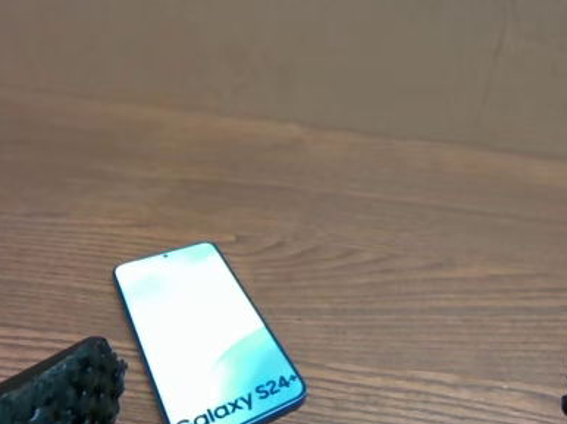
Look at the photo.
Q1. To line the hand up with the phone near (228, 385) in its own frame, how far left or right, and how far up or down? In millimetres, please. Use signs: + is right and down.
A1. -67, 142

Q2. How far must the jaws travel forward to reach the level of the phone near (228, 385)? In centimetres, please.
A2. 12.1

